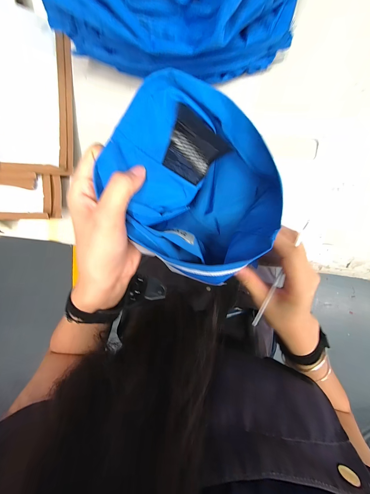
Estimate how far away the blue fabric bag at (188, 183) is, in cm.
20.4
